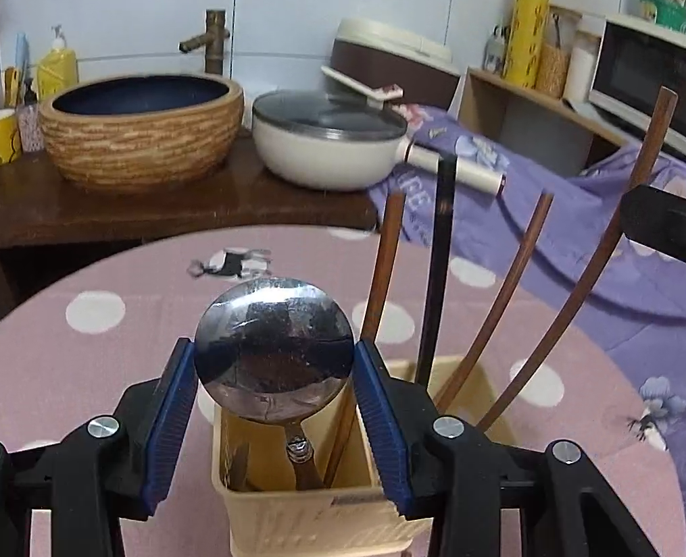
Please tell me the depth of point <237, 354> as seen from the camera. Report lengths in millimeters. 111
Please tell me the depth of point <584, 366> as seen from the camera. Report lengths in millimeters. 453
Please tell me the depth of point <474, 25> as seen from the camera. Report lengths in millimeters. 1022
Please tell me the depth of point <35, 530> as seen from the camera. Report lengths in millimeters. 204
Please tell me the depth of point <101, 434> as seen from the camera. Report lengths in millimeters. 69
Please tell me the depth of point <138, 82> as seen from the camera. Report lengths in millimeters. 753
